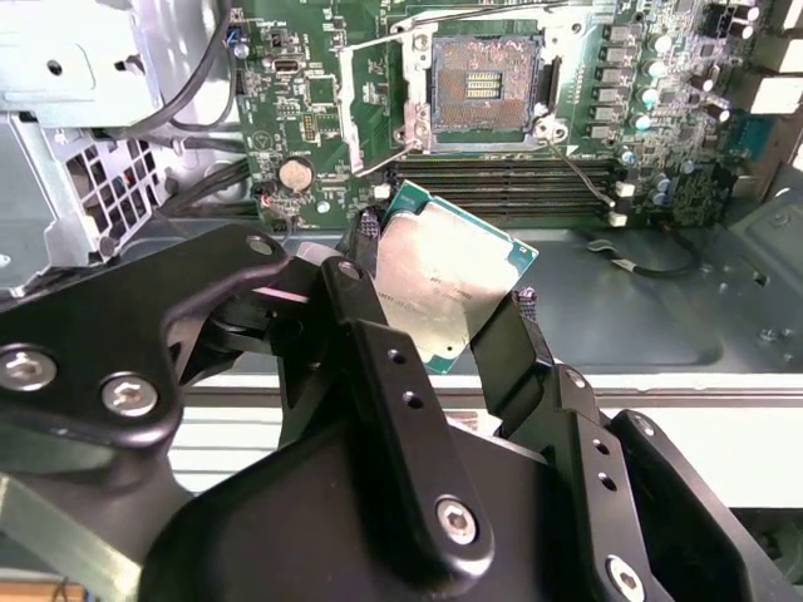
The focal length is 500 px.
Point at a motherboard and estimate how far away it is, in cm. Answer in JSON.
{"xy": [550, 113], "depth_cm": 28.4}
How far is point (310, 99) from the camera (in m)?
0.287
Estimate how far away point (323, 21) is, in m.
0.264
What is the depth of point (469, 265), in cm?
14.6
